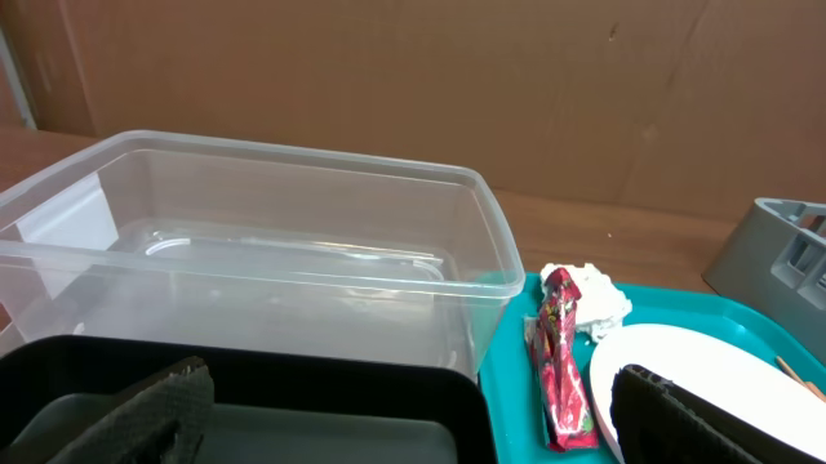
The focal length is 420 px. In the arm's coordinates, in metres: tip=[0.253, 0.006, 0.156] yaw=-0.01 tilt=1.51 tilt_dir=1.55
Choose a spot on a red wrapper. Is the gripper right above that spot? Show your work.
Red wrapper: pixel (549, 329)
Spot straight below the gripper: below the image
Error right in the image ≈ 0.125 m
Error up in the image ≈ 0.172 m
Image right, in the arm's axes = (cos(yaw), sin(yaw)) = (cos(-0.01), sin(-0.01)) = (1.000, -0.010)
Image up, in the arm's axes = (-sin(yaw), cos(yaw)) = (0.010, 1.000)
Move = error right * image right + error up * image up = 0.125 * (1.000, -0.010) + 0.172 * (0.010, 1.000) = (0.127, 0.171) m
Goal = tip + move = (0.253, 0.006) + (0.127, 0.171) = (0.380, 0.177) m
Length of the move = sqrt(0.127^2 + 0.171^2) = 0.213 m
Lined up (within 0.02 m)? 0.213 >= 0.02, so no
